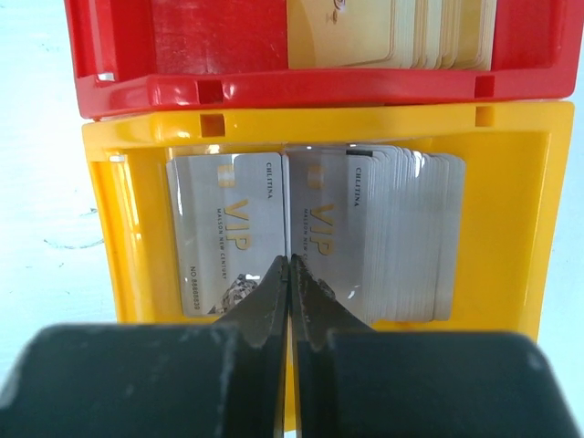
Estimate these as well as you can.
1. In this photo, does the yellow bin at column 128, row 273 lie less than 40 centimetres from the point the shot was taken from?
yes
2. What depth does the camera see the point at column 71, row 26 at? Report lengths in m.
0.131 metres
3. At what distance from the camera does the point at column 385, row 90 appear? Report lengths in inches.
4.5 inches
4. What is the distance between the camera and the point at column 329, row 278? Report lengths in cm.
18.6 centimetres
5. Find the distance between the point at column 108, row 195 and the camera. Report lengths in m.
0.146 metres
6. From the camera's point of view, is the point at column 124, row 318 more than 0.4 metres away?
no
